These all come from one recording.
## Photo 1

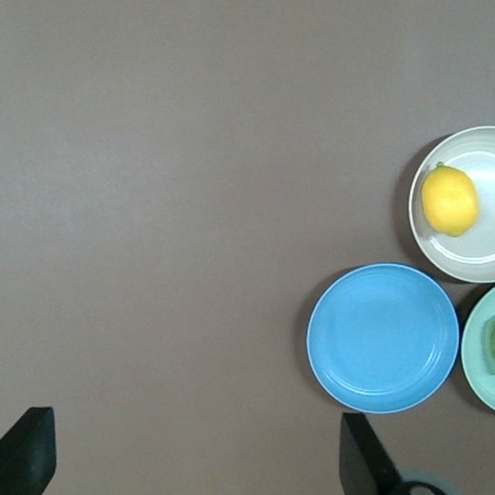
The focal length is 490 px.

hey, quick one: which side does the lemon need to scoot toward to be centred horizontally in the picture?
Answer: Left.
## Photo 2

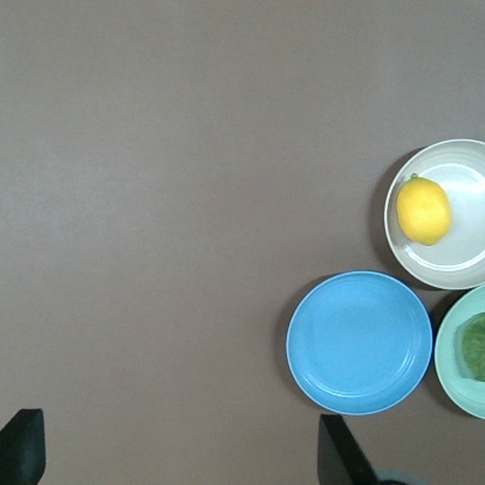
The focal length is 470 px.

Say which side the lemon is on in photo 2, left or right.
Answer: Right.
